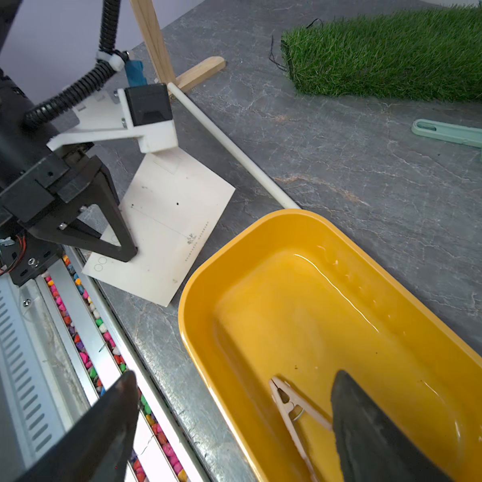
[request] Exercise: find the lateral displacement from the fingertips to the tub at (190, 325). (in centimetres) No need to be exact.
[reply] 4 cm left.
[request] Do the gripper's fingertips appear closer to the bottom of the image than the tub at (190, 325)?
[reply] Yes.
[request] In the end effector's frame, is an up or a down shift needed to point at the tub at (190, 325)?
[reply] Down.
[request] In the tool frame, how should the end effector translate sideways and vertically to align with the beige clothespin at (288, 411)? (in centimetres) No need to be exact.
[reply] 5 cm right and 15 cm down.
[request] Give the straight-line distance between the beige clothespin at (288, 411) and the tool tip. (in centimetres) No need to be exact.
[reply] Approx. 17 cm.
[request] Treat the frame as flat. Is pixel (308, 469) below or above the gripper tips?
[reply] Below.
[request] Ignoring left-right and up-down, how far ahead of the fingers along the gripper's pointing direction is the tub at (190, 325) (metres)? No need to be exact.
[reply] Approx. 0.12 m.
